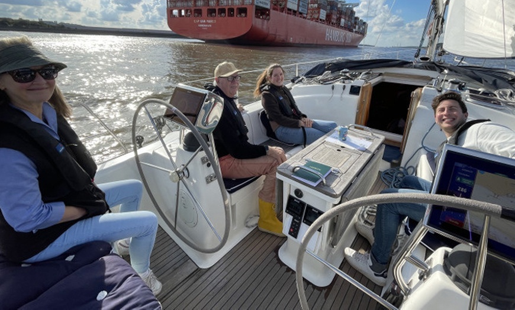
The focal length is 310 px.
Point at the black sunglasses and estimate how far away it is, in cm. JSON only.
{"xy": [32, 73], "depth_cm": 108.6}
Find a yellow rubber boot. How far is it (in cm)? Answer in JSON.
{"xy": [269, 219], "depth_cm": 188.1}
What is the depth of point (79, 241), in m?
1.19
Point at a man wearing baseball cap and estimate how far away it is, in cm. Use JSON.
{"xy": [245, 151], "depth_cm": 176.0}
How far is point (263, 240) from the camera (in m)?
1.86
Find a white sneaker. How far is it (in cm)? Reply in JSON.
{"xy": [364, 265], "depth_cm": 161.5}
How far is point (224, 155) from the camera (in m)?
1.82
